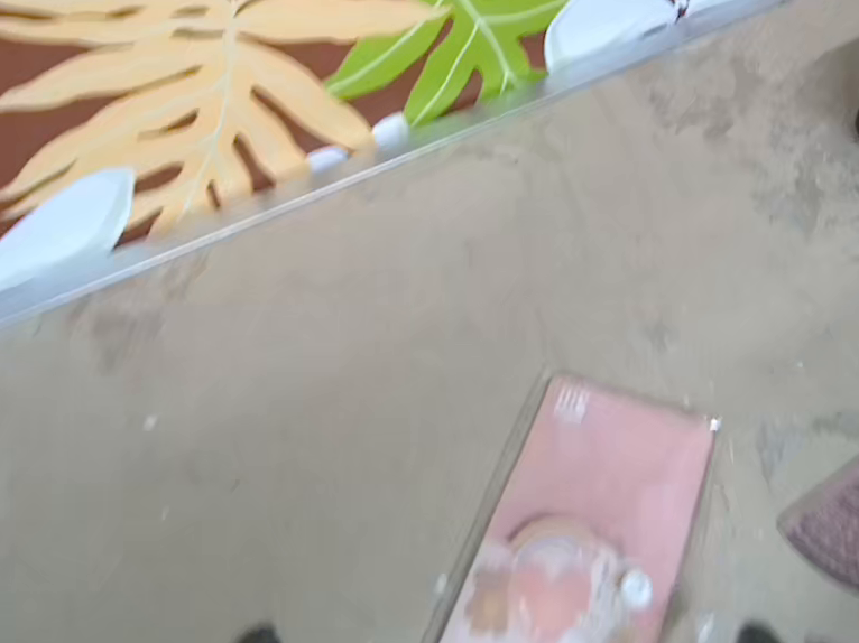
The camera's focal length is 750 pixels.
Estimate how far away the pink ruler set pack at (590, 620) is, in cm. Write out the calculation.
True size ≈ 8.2 cm
Edge pixels: (461, 583), (660, 640)
Size in pixels = √((660 - 461)² + (640 - 583)²) = 207 px
Distance = focal length · true size / size in pixels = 750 · 8.2 / 207 = 29.7 cm
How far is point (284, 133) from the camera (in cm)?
47.4
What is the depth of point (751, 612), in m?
0.298
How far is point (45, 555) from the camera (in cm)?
32.9
